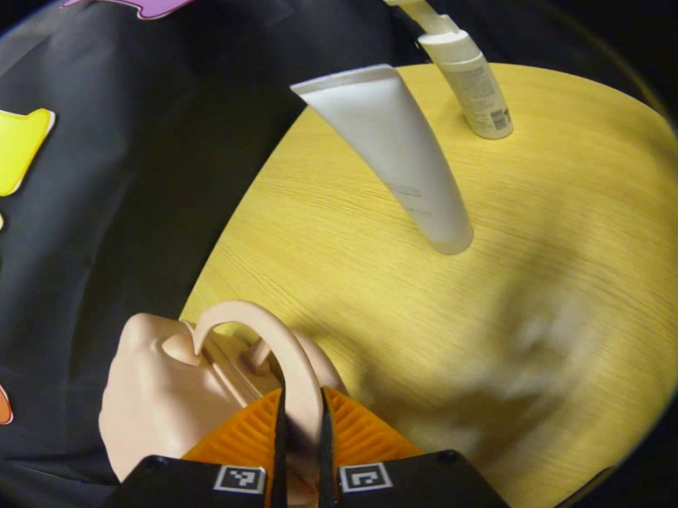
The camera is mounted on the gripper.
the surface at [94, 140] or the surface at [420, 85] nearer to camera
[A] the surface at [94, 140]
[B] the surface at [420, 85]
A
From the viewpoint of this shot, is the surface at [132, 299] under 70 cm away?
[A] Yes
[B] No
A
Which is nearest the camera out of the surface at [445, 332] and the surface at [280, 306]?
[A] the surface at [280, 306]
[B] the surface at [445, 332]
B
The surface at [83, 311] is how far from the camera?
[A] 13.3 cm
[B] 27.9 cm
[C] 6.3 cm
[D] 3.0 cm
B
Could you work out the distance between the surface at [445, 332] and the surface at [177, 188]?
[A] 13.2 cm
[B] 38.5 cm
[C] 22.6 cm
B
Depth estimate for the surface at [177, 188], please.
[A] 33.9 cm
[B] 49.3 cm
A
